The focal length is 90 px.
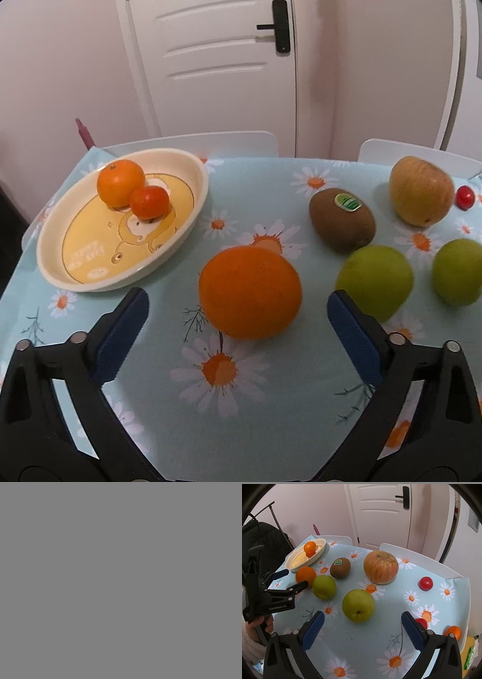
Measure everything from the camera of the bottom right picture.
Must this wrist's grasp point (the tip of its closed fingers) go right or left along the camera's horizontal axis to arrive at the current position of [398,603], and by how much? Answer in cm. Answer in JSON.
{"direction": "right", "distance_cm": 7.0}

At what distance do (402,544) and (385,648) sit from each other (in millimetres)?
1177

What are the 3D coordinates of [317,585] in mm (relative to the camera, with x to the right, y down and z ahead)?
(-83, -1, 158)

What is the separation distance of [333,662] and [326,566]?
0.254 metres

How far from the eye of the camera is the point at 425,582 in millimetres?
162

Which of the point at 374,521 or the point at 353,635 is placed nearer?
the point at 353,635

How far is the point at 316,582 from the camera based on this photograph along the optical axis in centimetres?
16.2

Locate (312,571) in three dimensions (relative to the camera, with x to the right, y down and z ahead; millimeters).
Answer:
(-126, -37, 210)

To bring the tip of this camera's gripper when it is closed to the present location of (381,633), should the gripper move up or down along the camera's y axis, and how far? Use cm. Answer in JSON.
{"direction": "down", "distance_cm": 4.3}

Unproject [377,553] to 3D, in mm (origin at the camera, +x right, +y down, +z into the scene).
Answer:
(29, -63, 169)

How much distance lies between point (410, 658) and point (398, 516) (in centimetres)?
113.5

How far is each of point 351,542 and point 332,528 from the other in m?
0.889

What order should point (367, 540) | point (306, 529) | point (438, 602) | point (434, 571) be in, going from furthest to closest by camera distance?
point (367, 540) > point (306, 529) > point (434, 571) > point (438, 602)

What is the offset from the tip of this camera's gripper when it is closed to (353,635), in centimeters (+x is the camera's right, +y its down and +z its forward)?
(-1.5, 4.9, 1.4)

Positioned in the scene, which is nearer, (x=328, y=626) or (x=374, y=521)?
(x=328, y=626)

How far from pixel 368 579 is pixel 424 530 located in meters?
0.992

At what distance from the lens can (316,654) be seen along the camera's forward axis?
4.82 inches

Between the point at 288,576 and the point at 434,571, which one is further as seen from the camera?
the point at 288,576

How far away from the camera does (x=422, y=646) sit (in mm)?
54

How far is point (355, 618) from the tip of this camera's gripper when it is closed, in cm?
1.6

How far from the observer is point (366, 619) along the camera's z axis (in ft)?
0.435

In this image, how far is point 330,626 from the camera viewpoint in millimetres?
156

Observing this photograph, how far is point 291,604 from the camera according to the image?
109mm

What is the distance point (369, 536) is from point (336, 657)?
4.470 feet

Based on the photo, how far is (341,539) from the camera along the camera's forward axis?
311mm

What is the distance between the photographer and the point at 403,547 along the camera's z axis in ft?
3.353

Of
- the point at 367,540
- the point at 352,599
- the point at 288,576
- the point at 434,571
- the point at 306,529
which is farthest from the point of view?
the point at 367,540
